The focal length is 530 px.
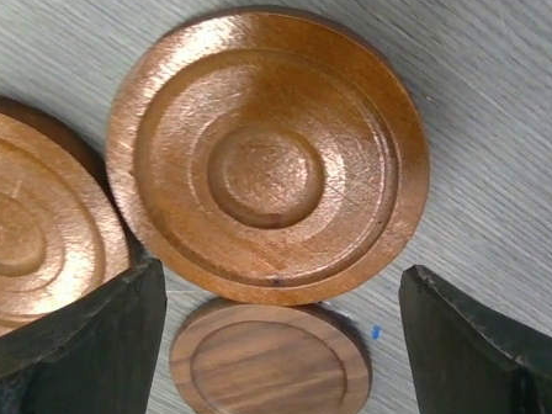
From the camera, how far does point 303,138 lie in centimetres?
17.6

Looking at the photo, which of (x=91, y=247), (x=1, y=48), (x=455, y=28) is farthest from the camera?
(x=91, y=247)

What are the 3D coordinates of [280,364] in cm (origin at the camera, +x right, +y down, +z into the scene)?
(0.2, 6.8, 23.1)

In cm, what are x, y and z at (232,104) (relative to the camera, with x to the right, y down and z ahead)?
(-1.4, -3.3, 17.2)

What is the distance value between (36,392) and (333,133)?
12.0cm

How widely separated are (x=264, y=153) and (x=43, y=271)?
106mm

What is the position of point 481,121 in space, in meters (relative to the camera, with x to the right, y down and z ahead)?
(0.067, -0.028, 0.172)

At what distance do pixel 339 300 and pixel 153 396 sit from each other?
11.1 centimetres

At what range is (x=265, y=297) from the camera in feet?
0.679

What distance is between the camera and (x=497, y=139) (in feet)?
0.571

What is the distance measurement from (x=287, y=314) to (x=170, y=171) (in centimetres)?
7.5

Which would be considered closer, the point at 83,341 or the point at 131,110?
the point at 83,341

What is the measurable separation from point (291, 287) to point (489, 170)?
0.083m

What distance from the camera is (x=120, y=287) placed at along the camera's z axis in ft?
0.398

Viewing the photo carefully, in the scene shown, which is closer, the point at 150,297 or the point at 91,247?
the point at 150,297

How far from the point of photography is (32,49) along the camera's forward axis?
0.179 m

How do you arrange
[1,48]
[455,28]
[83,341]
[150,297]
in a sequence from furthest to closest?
1. [1,48]
2. [455,28]
3. [150,297]
4. [83,341]

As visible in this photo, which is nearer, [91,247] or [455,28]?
[455,28]

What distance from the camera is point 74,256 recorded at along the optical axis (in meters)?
0.209

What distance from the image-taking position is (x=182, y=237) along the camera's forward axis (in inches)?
7.85

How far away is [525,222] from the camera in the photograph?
7.41 inches

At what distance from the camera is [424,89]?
169 millimetres

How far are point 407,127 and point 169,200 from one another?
8.7cm
